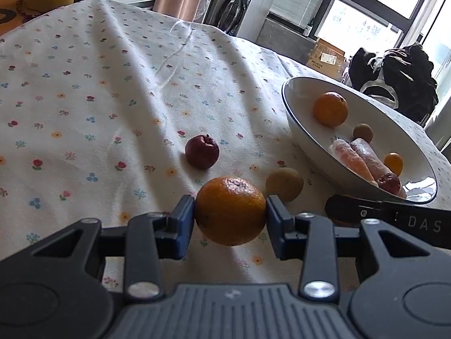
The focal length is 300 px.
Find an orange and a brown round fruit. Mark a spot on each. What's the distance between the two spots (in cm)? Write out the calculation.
Orange: pixel (229, 204), depth ≈ 12.7 cm
Brown round fruit: pixel (285, 183), depth ≈ 20.7 cm
Difference in the image plane ≈ 3.9 cm
Depth difference = 20.7 - 12.7 = 8.0 cm
Distance = √(difference in the image plane² + depth difference²) = √(3.9² + 8.0²) = 8.9 cm
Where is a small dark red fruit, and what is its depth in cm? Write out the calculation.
Position in the image: (202, 150)
Edges: (193, 137), (210, 166)
Size in pixels = √((210 - 193)² + (166 - 137)²) = 34 px
True size ≈ 2.4 cm
Distance from the camera = focal length · true size / size in pixels = 300 · 2.4 / 34 = 21.2 cm
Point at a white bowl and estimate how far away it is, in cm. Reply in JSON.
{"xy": [300, 92], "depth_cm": 33.4}
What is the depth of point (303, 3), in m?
2.62
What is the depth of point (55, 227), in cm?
13.3
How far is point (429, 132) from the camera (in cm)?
117.9
